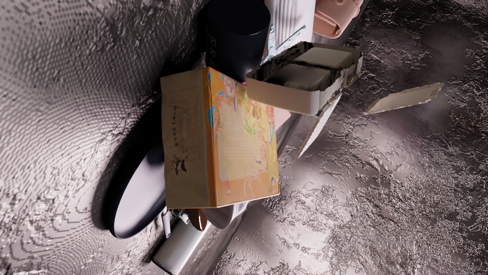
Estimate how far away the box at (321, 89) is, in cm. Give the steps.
Edges: (246, 75), (442, 85)
Physical size ≈ 23.6 cm
Size in pixels = √((442 − 246)² + (85 − 75)²) = 196 px
Focal length ≈ 350 px
Distance from the camera = focal length × physical size / size in pixels = 350 × 23.6 / 196 = 42.1 cm
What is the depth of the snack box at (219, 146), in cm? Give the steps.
Edges: (209, 67), (209, 207)
Physical size ≈ 17.9 cm
Size in pixels = 207 − 67 = 140 px
Distance from the camera = focal length × physical size / size in pixels = 350 × 17.9 / 140 = 44.7 cm
